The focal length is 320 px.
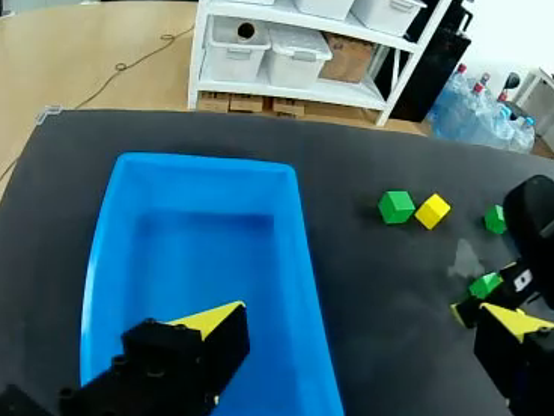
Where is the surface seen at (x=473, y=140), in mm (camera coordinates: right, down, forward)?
(1138, -397, 1573)

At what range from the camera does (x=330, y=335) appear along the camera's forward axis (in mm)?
276

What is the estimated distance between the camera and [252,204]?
32.8 cm

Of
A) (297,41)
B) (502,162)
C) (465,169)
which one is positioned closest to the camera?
(465,169)

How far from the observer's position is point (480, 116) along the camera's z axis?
4.889 ft

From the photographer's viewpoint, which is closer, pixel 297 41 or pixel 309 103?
pixel 297 41

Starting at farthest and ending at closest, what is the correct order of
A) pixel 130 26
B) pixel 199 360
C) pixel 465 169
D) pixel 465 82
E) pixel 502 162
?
pixel 130 26, pixel 465 82, pixel 502 162, pixel 465 169, pixel 199 360

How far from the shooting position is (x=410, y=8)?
1.206 m

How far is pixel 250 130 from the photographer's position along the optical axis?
0.429 meters

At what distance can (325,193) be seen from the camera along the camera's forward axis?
38.5 centimetres

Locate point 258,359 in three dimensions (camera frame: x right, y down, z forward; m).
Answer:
(-0.022, 0.128, 0.250)

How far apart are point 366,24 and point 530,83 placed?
6.281 feet

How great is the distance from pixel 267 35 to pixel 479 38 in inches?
63.71

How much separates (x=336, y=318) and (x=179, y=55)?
1987 mm

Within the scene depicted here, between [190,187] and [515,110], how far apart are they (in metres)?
2.288

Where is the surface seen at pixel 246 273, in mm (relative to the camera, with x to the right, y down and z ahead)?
(-31, 62, 298)

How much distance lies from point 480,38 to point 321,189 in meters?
2.302

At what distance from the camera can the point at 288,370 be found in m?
0.248

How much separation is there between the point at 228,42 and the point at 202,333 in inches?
56.69

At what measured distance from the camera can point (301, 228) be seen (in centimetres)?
26.0

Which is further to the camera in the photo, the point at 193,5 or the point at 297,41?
the point at 193,5

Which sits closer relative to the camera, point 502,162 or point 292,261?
point 292,261

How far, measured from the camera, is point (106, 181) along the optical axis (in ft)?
1.082
